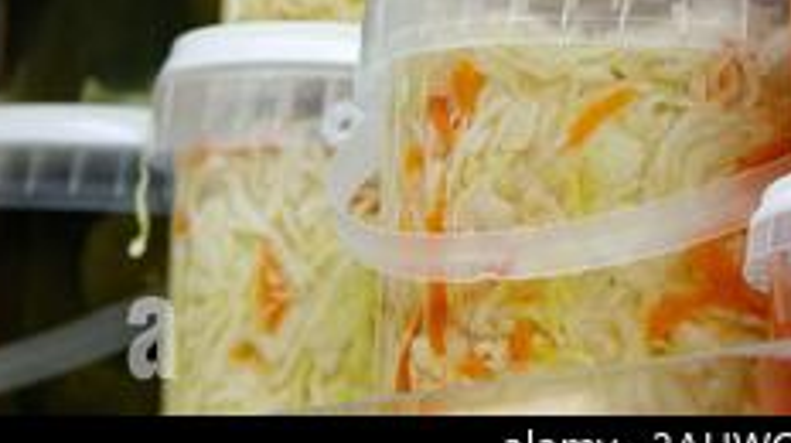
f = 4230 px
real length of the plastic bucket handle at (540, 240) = 11.4 centimetres
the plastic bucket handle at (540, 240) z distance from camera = 118.5 centimetres
